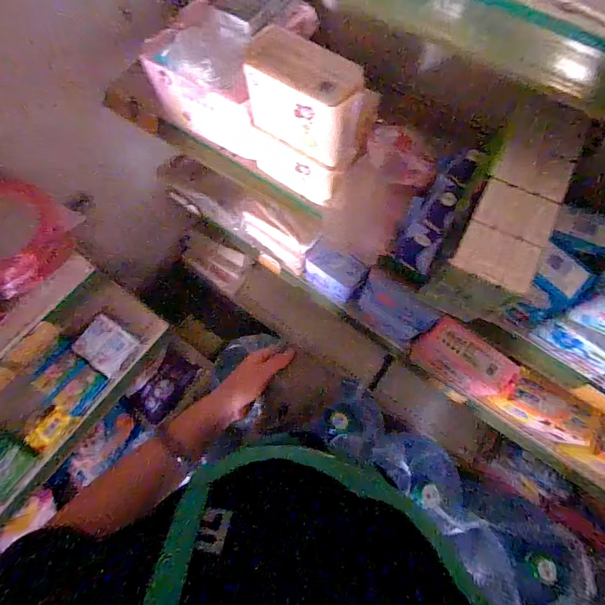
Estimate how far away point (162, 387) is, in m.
1.198
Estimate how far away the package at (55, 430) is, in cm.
85.8
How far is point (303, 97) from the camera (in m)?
0.474
